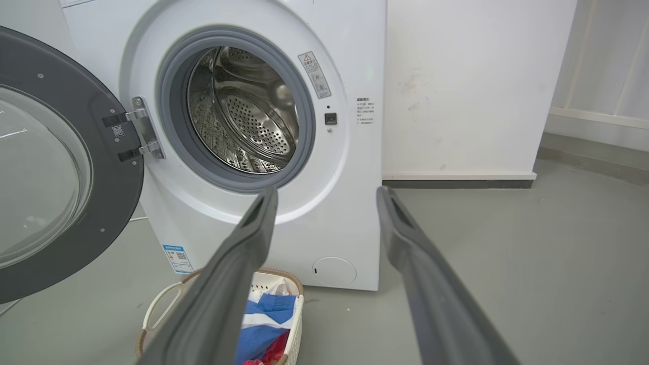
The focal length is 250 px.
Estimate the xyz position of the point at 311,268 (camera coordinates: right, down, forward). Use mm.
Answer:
(-28, 231, 651)

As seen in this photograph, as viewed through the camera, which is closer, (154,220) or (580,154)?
(154,220)

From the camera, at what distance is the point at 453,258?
2.507ft

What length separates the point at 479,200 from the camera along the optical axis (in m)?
1.020

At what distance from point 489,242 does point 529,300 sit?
0.727 feet

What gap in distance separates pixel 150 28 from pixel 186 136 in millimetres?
222

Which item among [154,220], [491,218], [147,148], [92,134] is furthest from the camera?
[491,218]

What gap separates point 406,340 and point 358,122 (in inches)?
19.85

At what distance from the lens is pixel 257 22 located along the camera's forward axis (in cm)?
41.5

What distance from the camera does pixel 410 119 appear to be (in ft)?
3.333

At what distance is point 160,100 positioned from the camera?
0.520 metres

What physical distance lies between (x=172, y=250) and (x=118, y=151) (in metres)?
0.336

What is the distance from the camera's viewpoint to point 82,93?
436 millimetres

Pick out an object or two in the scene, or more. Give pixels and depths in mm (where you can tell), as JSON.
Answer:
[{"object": "white laundry basket", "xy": [161, 304]}, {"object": "white wall", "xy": [472, 86], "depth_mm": 918}, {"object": "white washing machine", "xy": [334, 212], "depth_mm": 551}]

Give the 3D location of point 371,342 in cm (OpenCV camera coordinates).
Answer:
(11.3, 37.6, 57.0)

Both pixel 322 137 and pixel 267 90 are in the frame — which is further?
pixel 267 90

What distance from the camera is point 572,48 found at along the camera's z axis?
1100 millimetres

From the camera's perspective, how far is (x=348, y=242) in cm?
58.7
